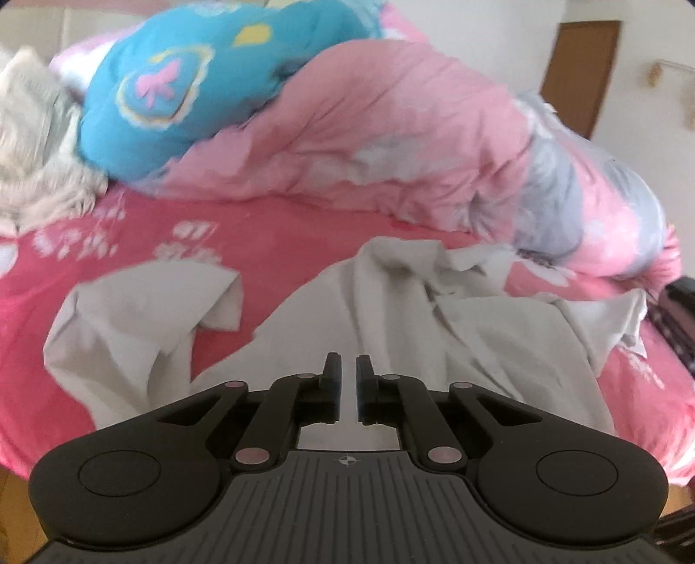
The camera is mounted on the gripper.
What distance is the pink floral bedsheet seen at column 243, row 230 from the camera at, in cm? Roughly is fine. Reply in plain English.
The camera is separated from the pink floral bedsheet seen at column 243, row 230 by 36 centimetres.
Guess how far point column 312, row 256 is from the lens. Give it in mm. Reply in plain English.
Looking through the camera, point column 312, row 256 is about 358 millimetres away.
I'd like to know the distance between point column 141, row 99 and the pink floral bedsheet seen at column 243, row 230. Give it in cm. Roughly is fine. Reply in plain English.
Measured in 3D, the distance from point column 141, row 99 to the pink floral bedsheet seen at column 243, row 230 is 20 centimetres.
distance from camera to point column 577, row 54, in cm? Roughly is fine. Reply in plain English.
Looking through the camera, point column 577, row 54 is about 153 centimetres away.
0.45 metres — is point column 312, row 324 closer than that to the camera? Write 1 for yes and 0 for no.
1
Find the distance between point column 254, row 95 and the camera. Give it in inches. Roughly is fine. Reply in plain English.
From where the picture was taken, point column 254, row 95 is about 11 inches away.
